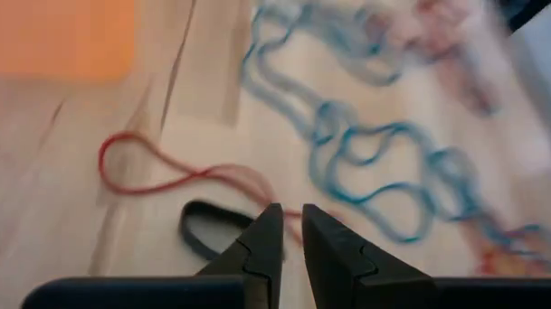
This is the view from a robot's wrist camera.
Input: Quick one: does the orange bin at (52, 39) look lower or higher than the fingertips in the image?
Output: The orange bin at (52, 39) is higher in the image.
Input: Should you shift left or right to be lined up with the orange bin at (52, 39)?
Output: To center on the orange bin, the arm must translate left.
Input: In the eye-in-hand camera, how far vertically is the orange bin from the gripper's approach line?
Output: In gripper coordinates, the vertical delta from the gripper's pointing axis to the orange bin is 2.7 inches up.
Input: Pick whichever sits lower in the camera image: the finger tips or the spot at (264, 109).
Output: The finger tips are lower in the camera image.
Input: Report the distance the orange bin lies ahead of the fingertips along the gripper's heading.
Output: Ignoring sideways offset, the orange bin is ahead of the fingertips along the approach axis by 3.7 inches.
